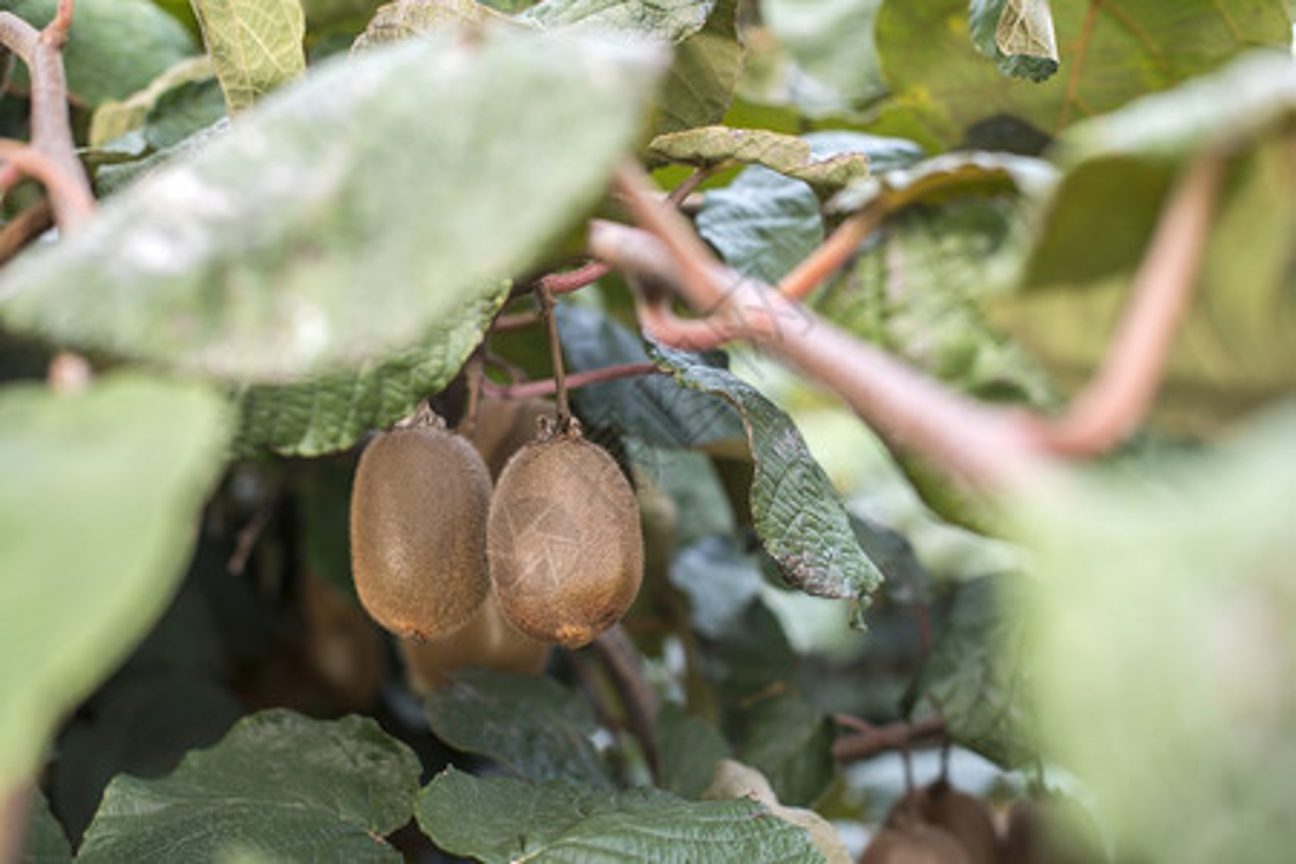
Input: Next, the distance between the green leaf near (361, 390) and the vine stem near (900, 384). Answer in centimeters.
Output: Somewhere around 20.3cm.
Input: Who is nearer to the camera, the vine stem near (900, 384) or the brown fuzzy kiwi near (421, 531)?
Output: That's the vine stem.
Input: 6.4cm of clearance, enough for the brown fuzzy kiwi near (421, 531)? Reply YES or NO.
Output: YES.
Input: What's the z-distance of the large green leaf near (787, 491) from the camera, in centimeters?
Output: About 68.2cm.
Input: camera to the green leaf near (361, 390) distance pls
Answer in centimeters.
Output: Depth: 60.2cm.
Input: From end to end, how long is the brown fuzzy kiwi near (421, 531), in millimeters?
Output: 67mm, roughly.
